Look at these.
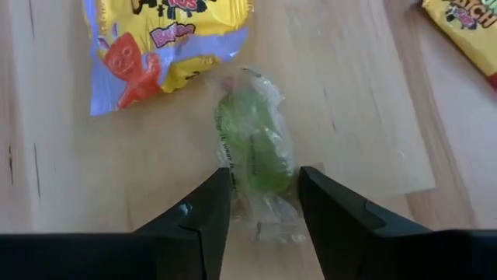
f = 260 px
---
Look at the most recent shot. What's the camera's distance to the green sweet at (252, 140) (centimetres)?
Maybe 9.8 centimeters.
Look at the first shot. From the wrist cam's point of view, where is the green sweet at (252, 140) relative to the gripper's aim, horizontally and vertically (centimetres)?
Move 0.9 centimeters to the left and 2.0 centimeters up to align with the green sweet at (252, 140).
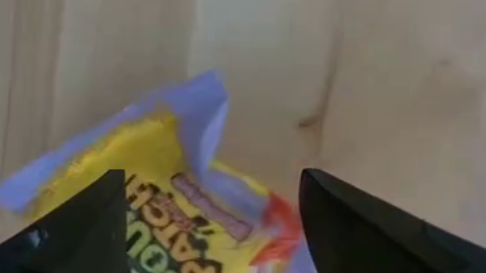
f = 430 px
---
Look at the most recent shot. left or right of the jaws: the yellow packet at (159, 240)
Left, I think.
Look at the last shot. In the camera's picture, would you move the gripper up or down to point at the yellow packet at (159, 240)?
Direction: down.
